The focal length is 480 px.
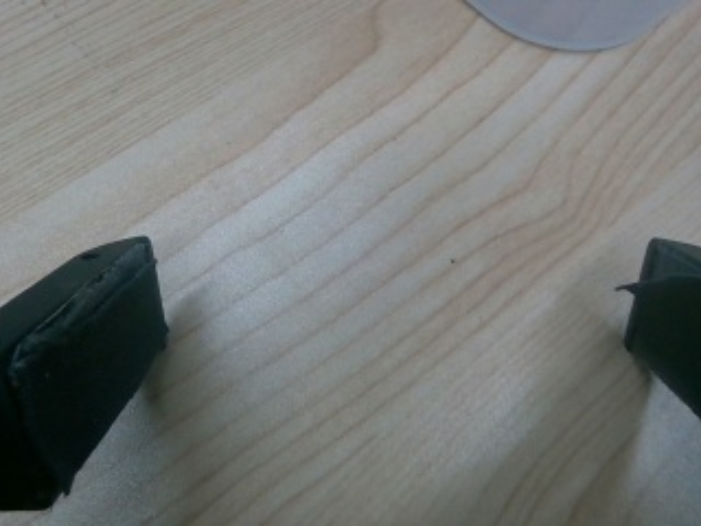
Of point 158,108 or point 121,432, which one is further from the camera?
point 158,108

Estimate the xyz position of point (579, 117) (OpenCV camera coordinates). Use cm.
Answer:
(5.7, -3.6, 11.6)

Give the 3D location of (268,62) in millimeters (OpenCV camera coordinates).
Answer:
(-21, -52, 124)

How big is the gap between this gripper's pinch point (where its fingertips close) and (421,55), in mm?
58

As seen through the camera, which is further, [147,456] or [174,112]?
[174,112]

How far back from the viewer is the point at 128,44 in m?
0.126

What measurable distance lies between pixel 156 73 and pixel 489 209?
0.090 metres

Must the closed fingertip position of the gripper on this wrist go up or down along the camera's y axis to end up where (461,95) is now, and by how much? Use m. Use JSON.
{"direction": "up", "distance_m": 0.044}

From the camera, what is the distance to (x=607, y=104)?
0.385ft

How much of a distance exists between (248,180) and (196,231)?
1.7 centimetres

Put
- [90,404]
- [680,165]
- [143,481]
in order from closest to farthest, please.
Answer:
[90,404], [143,481], [680,165]

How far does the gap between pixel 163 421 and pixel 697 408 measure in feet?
0.299

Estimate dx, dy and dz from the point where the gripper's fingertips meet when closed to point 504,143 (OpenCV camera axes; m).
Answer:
(0.025, -0.031, 0.002)

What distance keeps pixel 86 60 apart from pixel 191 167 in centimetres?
4.6

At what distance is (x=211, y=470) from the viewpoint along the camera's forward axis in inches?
3.42

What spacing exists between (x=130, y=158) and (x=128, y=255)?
45 millimetres

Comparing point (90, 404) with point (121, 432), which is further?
point (121, 432)

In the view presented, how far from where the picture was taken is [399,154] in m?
0.112

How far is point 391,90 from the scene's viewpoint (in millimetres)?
119

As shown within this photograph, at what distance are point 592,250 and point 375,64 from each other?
70mm

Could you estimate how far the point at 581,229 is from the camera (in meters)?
0.104

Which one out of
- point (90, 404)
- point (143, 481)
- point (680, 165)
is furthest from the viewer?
point (680, 165)

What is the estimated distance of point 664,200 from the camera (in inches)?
4.20

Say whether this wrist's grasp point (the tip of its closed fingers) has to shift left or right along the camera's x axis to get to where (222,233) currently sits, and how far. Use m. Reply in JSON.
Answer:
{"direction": "left", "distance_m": 0.040}

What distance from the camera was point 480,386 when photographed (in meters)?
0.092

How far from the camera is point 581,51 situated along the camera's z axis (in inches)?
4.87

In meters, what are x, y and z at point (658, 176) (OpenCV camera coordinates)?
(0.072, -0.020, 0.109)
